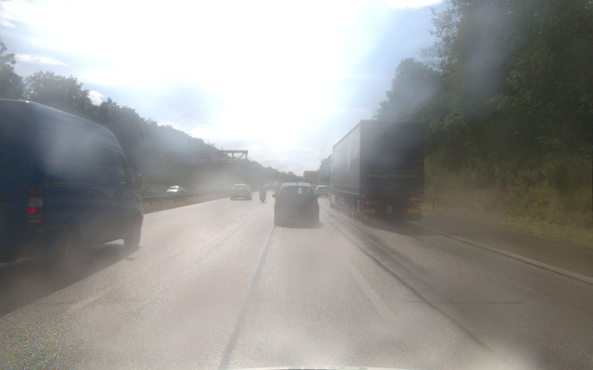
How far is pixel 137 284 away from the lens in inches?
301

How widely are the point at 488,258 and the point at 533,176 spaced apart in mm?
19285

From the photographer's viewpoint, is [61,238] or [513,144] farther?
[513,144]

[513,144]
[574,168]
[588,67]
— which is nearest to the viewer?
[574,168]

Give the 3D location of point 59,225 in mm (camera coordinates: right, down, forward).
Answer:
(-3738, 644, 7707)

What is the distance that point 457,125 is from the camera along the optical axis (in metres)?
50.1

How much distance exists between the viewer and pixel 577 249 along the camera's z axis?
1252 centimetres

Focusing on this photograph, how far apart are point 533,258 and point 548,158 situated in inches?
757

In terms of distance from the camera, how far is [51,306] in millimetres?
6167

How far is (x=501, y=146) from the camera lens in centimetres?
3763

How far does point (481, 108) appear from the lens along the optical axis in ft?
141

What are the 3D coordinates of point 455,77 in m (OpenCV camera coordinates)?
(11.29, -7.29, 36.46)

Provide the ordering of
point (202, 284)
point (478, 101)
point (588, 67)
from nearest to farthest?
point (202, 284), point (588, 67), point (478, 101)

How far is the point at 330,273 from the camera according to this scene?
8521mm

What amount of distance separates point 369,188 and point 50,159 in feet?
44.5

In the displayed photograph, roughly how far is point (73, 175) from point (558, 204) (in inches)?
807

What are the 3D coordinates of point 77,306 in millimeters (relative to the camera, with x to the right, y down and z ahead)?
(-2732, 1453, 6071)

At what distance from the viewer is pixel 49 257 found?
743cm

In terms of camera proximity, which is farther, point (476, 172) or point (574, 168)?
point (476, 172)

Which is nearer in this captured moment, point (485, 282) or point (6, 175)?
point (6, 175)

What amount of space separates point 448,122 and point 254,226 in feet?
97.7

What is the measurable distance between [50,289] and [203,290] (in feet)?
7.00

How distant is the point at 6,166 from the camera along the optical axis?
6485 millimetres
